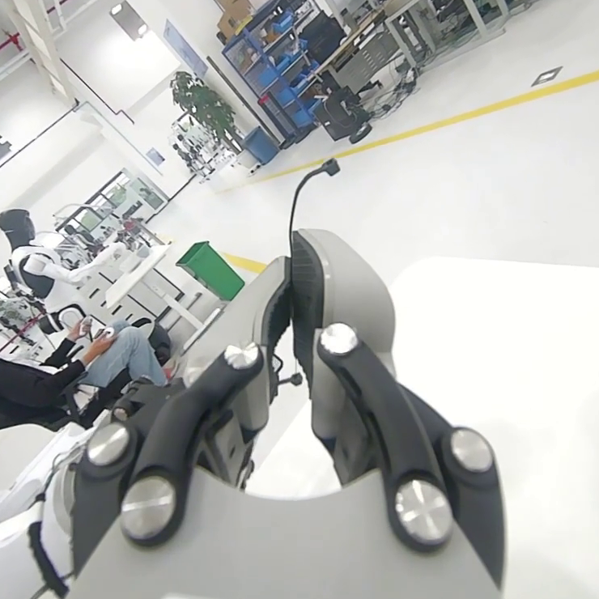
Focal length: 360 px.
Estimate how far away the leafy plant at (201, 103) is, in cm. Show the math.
Actual span ~ 132.9 cm
Endpoints: (173, 78), (239, 137)
Apparent span = sqrt((239 - 173)**2 + (137 - 78)**2) = 89 px
Distance from the camera = focal length * actual span / apparent span = 360 * 132.9 / 89 = 537.6 cm
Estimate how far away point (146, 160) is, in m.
6.233
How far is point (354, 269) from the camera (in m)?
0.103
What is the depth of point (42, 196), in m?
5.677
